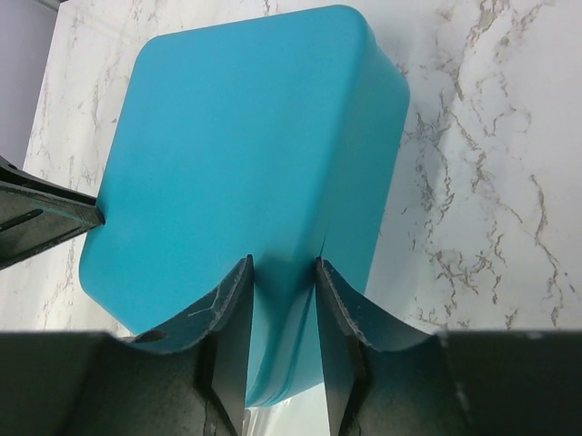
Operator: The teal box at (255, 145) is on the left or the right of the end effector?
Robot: left
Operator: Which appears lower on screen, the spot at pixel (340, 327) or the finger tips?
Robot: the spot at pixel (340, 327)
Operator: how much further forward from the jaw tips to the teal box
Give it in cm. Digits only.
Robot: 5.7
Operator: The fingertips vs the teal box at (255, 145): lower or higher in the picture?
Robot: lower
